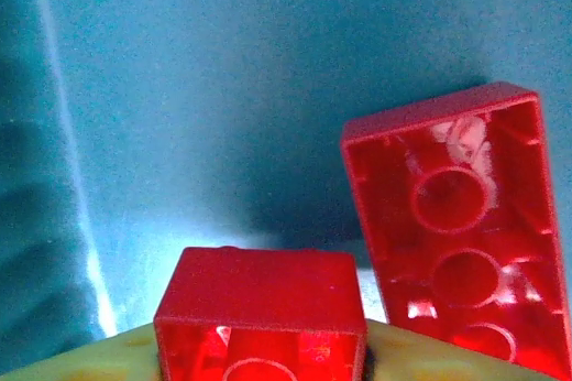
1. From the camera's view, the space between the longer red lego at x=462, y=236 and the small red lego at x=259, y=291 lies on which side of the small red lego at x=259, y=291, right or left?
Right.
2. If the robot kept only the right half of the image, would the longer red lego at x=462, y=236 still be visible?
Yes.
